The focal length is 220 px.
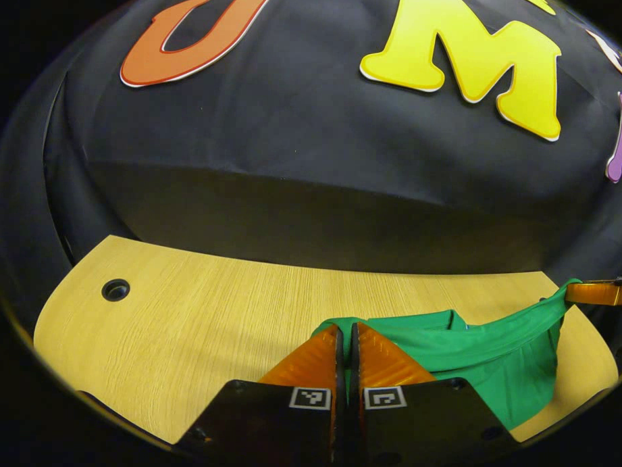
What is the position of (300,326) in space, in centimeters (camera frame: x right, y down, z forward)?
(-2.1, 15.7, 29.7)

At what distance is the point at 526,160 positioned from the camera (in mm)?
219

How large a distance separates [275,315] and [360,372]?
0.261 meters

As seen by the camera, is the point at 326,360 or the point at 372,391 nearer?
the point at 372,391

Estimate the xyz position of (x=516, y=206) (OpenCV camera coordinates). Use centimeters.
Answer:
(37.8, -6.0, 26.5)

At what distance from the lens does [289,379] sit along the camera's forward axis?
76mm

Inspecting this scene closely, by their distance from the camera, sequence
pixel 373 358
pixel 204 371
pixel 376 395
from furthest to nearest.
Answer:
pixel 204 371
pixel 373 358
pixel 376 395

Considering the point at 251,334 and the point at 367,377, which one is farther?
the point at 251,334

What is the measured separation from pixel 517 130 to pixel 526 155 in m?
0.060

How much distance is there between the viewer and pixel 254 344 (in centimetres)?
26.1

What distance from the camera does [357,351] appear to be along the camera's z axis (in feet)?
0.309

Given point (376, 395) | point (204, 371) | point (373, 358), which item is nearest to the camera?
point (376, 395)

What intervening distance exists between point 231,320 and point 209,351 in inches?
2.74

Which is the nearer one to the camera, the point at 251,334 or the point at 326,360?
the point at 326,360

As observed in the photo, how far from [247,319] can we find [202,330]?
78 millimetres

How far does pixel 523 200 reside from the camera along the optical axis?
9.99 inches

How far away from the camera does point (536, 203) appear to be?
246 mm

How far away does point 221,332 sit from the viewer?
10.66 inches

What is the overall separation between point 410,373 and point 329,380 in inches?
1.42

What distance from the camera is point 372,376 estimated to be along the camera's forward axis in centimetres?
7.2

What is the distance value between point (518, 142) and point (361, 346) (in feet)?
1.392

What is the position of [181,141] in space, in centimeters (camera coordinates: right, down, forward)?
(-19.0, -14.1, 23.8)

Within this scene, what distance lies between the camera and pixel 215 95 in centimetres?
20.0
